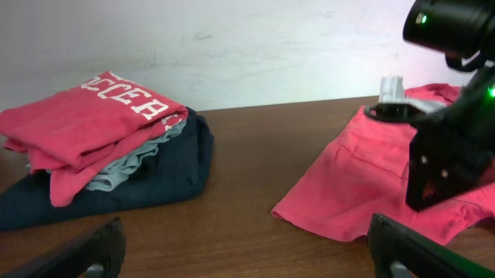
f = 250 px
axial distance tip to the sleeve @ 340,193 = 205 mm
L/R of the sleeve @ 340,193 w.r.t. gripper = Right
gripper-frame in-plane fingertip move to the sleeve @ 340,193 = 127 mm to the right, 145 mm down
